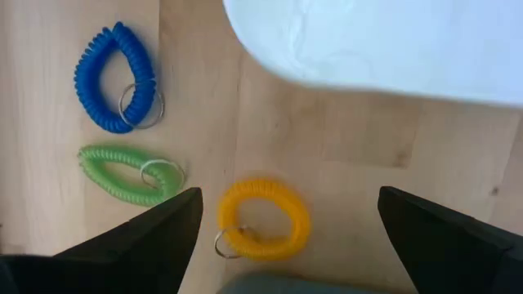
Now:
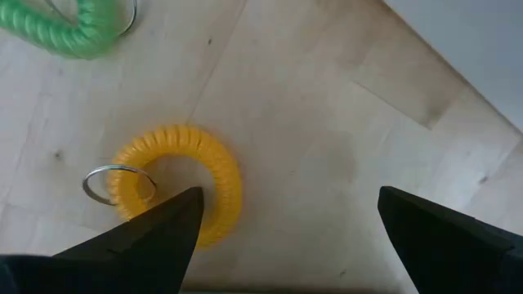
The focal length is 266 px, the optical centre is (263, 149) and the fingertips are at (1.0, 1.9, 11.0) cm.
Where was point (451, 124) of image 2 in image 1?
[424, 157]
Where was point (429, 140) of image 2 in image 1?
[410, 175]
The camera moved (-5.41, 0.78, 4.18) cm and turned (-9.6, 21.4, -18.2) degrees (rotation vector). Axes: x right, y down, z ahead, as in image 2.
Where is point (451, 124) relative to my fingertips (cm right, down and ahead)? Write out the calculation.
Match in image 1: (424, 157)
Lens distortion: small
Without the rotation = (424, 157) rotated by (9.6, -21.4, 18.2) degrees = (308, 143)
Shift in x = 308 - 451 = -143 px
Pixels from centre = 308 - 263 = 45 px
Depth = (focal length × move right - pixels from centre × move ahead) / shift = (266 × (-5.41) - 45 × 4.18) / (-143) = (-1439.06 - 188.1) / (-143) = -1627.16 / (-143) = 11.4 cm
Right of the camera = (x - centre x) × depth / focal length = (451 - 263) × 11.4 / 266 = 8.1 cm
Down from the camera = (y - centre y) × depth / focal length = (124 - 149) × 11.4 / 266 = -1.1 cm
From the fingertips = (right, down, depth) - fingertips = (8.1, -1.1, 11.4) - (1.0, 1.9, 11.0) = (7.1, -3.0, 0.4) cm
Would the fingertips close on that exact spot? no
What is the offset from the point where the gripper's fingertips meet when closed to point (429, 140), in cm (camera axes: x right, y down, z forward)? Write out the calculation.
Match in image 1: (410, 175)
Lens distortion: small
Without the rotation = (410, 175) rotated by (9.6, -21.4, 18.2) degrees = (292, 155)
Shift in x = 292 - 429 = -137 px
Pixels from centre = 292 - 263 = 29 px
Depth = (focal length × move right - pixels from centre × move ahead) / shift = (266 × (-5.41) - 29 × 4.18) / (-137) = (-1439.06 - 121.22) / (-137) = -1560.28 / (-137) = 11.4 cm
Right of the camera = (x - centre x) × depth / focal length = (429 - 263) × 11.4 / 266 = 7.1 cm
Down from the camera = (y - centre y) × depth / focal length = (140 - 149) × 11.4 / 266 = -0.4 cm
From the fingertips = (right, down, depth) - fingertips = (7.1, -0.4, 11.4) - (1.0, 1.9, 11.0) = (6.1, -2.3, 0.4) cm
Would the fingertips close on that exact spot? no
